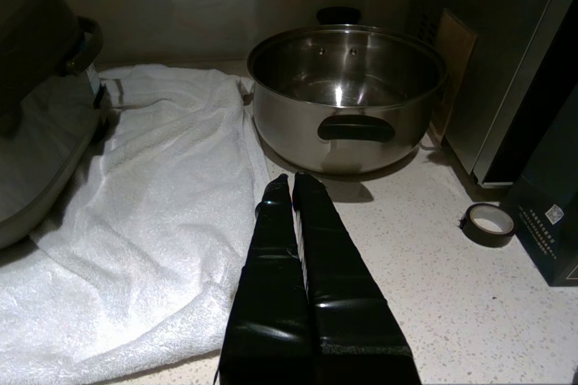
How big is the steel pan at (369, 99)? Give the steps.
Real span ≈ 21.3 cm
Endpoints: (253, 99), (434, 99)
Span in pixels = 434 - 253 = 181 px
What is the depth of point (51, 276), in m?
0.36
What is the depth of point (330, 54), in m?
0.56
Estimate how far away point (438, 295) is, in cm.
35.0
